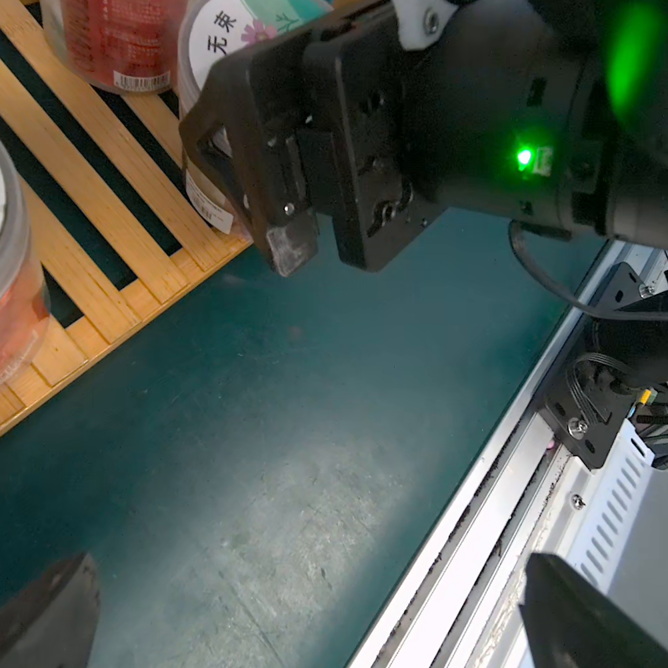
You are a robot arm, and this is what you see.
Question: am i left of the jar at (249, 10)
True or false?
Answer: False

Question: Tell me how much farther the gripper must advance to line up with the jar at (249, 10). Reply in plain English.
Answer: Along the tool axis, the jar at (249, 10) sits beyond the tool tip by 16.4 centimetres.

